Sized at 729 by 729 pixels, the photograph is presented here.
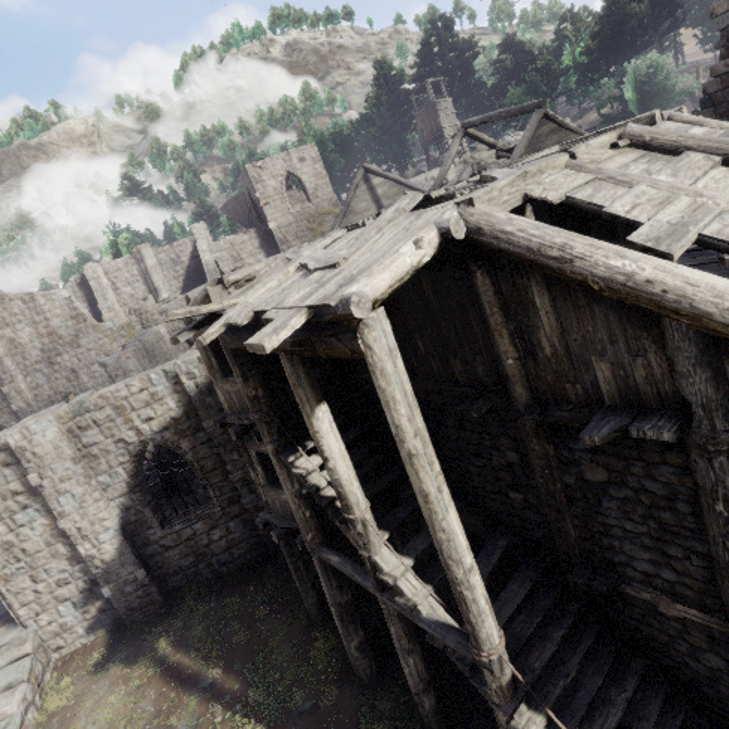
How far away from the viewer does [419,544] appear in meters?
8.68

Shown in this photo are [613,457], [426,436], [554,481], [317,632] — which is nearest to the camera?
[426,436]

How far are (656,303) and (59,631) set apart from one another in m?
19.3

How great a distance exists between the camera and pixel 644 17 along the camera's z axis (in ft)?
163

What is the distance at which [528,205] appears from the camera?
1095cm

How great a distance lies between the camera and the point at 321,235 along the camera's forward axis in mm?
39092

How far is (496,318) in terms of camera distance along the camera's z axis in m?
6.78

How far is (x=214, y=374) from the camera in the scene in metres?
11.3

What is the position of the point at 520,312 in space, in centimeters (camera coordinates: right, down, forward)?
(217, -73, 655)

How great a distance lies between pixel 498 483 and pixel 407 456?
10.5 feet

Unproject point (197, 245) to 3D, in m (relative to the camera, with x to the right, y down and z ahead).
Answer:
(-13.04, -9.42, 37.44)

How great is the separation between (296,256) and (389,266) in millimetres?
3433

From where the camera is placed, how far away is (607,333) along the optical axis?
5779 mm

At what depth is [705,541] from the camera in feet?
19.7

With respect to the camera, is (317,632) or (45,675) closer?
(317,632)

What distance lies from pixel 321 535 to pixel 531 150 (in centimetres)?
1825

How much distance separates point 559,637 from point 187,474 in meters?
18.8

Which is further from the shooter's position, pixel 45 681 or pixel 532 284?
pixel 45 681

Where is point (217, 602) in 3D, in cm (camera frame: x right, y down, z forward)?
(-477, 771, 1614)

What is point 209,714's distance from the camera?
12.8m

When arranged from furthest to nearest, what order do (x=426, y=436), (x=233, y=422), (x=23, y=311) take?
(x=23, y=311) → (x=233, y=422) → (x=426, y=436)

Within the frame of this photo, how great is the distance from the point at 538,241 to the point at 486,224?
0.75m

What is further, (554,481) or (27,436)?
(27,436)
